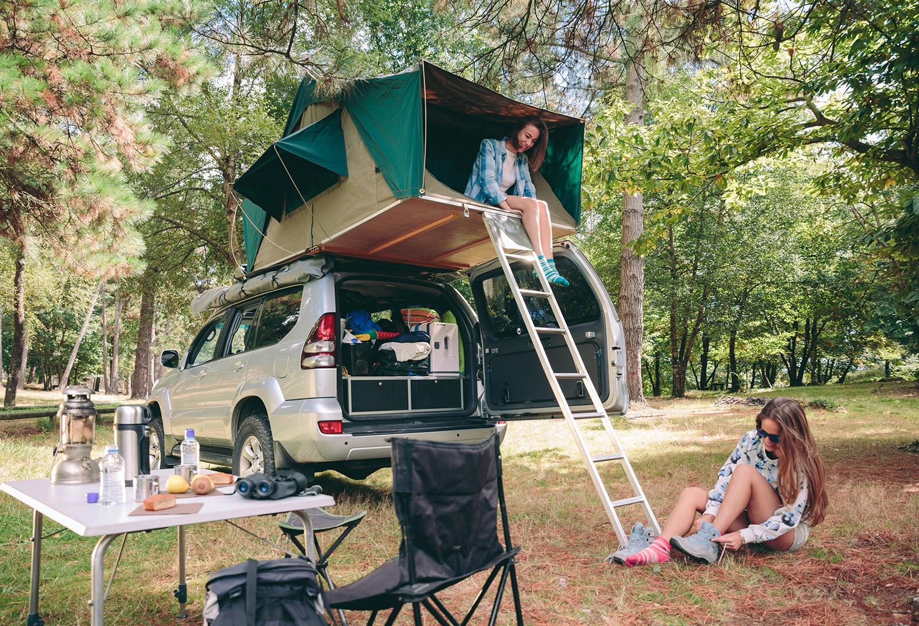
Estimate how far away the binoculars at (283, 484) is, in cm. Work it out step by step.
Opposite edges: (235, 490), (321, 489)
Real size across the view ≈ 32.3 cm
Size in the image = √((321 − 235)² + (490 − 489)²) = 86 px
Focal length ≈ 650 px
Distance from the camera = focal length × real size / size in the image = 650 × 32.3 / 86 = 244.1 cm
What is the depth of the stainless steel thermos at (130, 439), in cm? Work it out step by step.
Opposite edges: (130, 404), (130, 481)
Real size across the view ≈ 32.7 cm
Size in the image = 481 − 404 = 77 px
Distance from the camera = focal length × real size / size in the image = 650 × 32.7 / 77 = 276.0 cm
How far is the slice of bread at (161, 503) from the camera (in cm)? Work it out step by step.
Opposite edges: (142, 505), (175, 499)
Real size across the view ≈ 11.5 cm
Size in the image = √((175 − 142)² + (505 − 499)²) = 34 px
Distance from the camera = focal length × real size / size in the image = 650 × 11.5 / 34 = 219.9 cm
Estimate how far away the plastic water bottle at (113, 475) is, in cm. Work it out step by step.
Opposite edges: (111, 445), (112, 505)
Real size across the view ≈ 22.3 cm
Size in the image = √((112 − 111)² + (505 − 445)²) = 60 px
Distance from the camera = focal length × real size / size in the image = 650 × 22.3 / 60 = 241.6 cm
